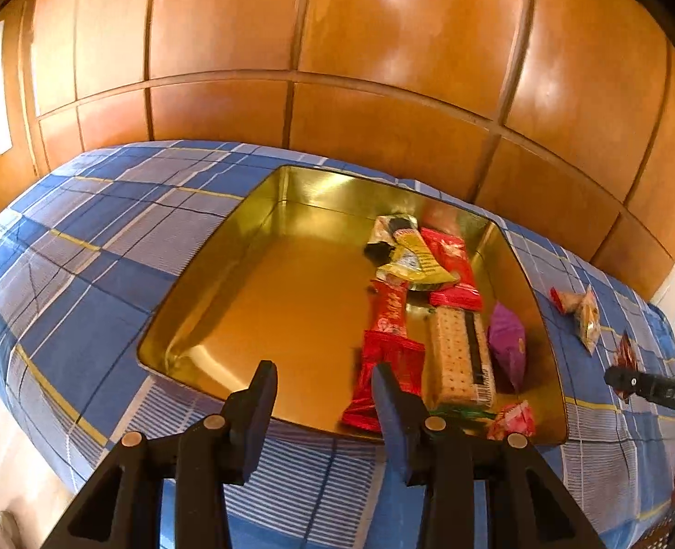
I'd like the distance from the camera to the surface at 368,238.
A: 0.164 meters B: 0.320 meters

B: 0.320 meters

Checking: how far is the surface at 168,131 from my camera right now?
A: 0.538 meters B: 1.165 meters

A: 0.538 meters

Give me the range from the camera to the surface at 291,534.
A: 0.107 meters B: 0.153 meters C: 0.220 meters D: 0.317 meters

A: 0.107 meters

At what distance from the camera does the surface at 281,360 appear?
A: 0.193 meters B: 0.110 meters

A: 0.193 meters

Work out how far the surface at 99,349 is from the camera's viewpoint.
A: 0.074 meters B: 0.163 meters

B: 0.163 meters

